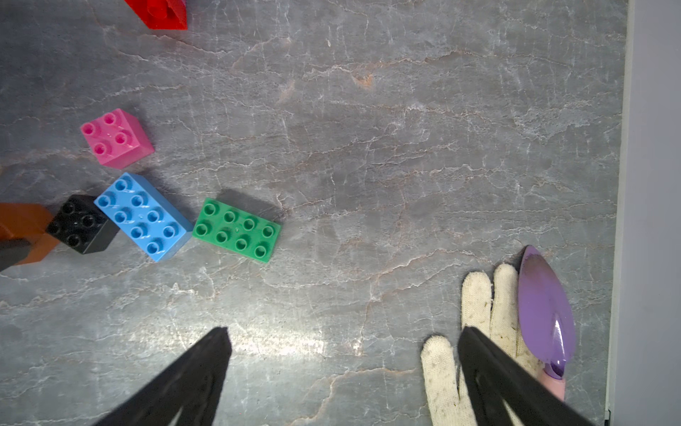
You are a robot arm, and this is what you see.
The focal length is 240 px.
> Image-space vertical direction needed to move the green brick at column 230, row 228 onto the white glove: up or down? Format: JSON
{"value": "down"}
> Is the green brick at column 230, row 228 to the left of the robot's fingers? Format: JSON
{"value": true}
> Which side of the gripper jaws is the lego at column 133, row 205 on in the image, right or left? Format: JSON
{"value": "left"}
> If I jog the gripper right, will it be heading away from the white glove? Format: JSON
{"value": false}
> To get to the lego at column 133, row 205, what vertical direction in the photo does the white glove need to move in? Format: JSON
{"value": "up"}
